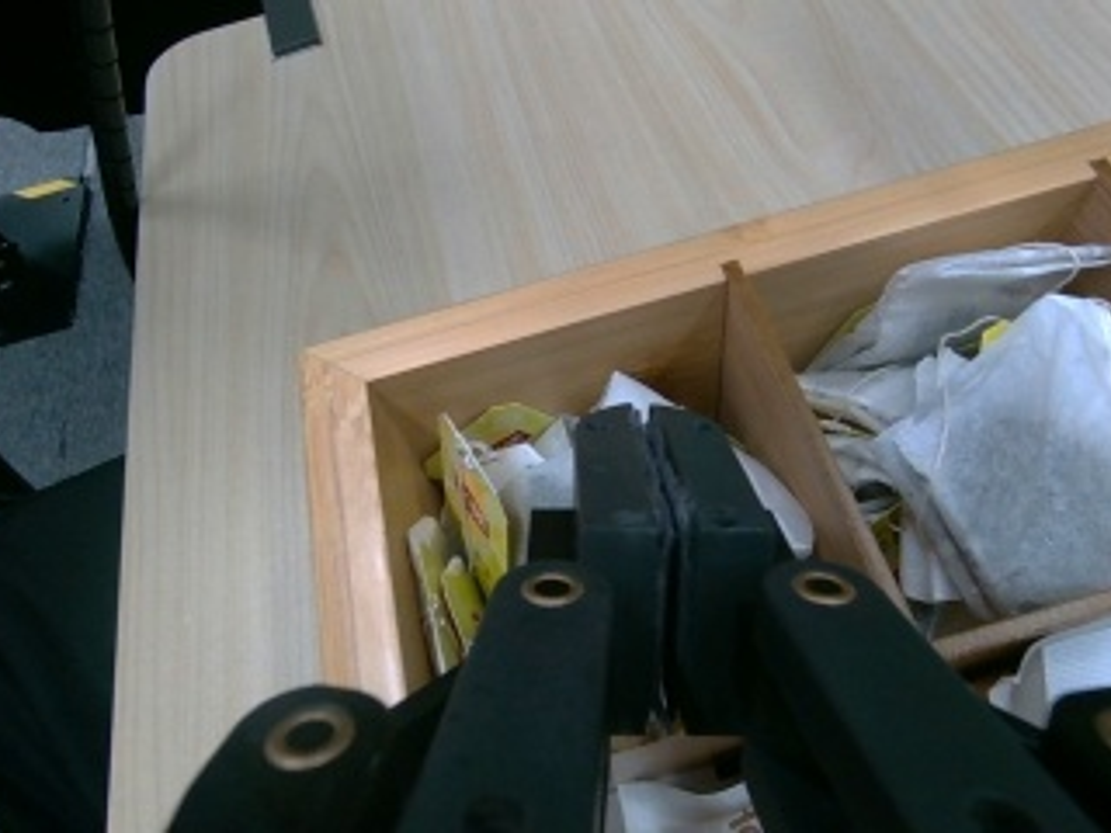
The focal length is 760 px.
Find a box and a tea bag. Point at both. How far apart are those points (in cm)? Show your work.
Box: at (706, 314), depth ≈ 13.9 cm
Tea bag: at (953, 289), depth ≈ 12.9 cm
Difference in the image plane ≈ 4.1 cm
Depth difference = 13.9 − 12.9 = 1.0 cm
Total distance = √(difference in the image plane² + depth difference²) = √(4.1² + 1.0²) = 4.2 cm
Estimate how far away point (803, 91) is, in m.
0.263
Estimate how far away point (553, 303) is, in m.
0.136
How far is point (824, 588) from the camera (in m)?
0.072
